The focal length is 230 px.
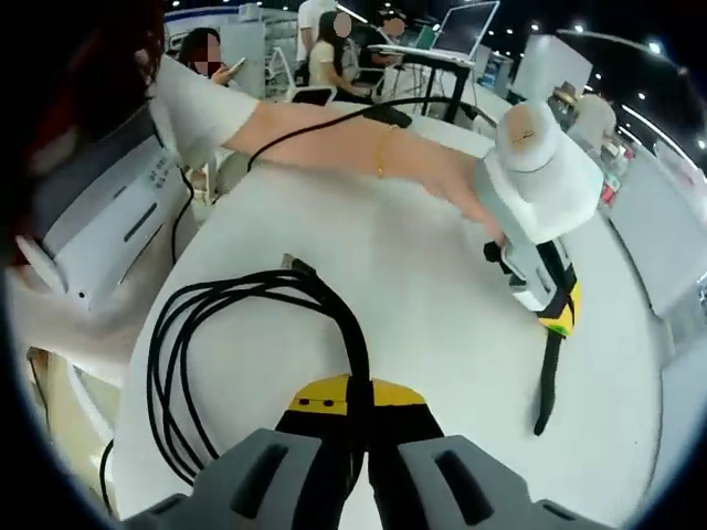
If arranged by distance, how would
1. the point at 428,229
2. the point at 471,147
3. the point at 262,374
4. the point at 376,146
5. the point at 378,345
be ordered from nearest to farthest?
the point at 262,374 → the point at 378,345 → the point at 376,146 → the point at 428,229 → the point at 471,147

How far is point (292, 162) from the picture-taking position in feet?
0.809

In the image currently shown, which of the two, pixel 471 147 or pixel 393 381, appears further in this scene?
pixel 471 147

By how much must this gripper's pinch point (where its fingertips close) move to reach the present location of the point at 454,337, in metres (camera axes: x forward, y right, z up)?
(0.032, 0.054, 0.002)

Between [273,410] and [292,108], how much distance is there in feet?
0.954

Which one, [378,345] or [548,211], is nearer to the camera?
[548,211]

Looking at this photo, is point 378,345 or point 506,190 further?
point 378,345

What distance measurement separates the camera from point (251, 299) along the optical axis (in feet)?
0.511

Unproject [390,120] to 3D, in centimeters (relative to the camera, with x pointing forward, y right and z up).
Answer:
(39.2, 4.5, 28.1)

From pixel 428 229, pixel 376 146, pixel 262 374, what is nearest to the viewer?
pixel 262 374

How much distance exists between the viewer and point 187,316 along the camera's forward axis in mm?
136

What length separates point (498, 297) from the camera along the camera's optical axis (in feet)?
0.612

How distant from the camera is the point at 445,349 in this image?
0.503 ft

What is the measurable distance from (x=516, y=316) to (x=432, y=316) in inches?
3.40

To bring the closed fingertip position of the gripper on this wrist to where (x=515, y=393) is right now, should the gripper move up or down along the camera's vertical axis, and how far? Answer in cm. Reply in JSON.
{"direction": "down", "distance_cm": 4.5}

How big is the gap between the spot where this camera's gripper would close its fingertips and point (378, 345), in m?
0.023

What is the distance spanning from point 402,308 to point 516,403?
4.82 inches

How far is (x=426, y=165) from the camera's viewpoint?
0.582 feet

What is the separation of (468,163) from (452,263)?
9.0 cm

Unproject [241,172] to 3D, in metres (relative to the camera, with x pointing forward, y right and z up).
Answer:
(0.773, -0.494, 0.363)

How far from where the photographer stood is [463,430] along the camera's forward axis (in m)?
0.118

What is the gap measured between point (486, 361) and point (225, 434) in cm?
18.9

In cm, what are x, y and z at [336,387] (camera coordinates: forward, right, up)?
(8.9, -1.3, -5.2)

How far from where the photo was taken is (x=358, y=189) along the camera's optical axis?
0.816 ft

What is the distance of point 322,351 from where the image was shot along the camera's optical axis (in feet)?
0.467

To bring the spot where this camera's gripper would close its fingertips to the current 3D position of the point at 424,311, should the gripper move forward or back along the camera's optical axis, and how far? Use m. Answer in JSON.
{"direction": "forward", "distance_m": 0.042}

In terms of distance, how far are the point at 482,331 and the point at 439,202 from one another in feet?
0.511
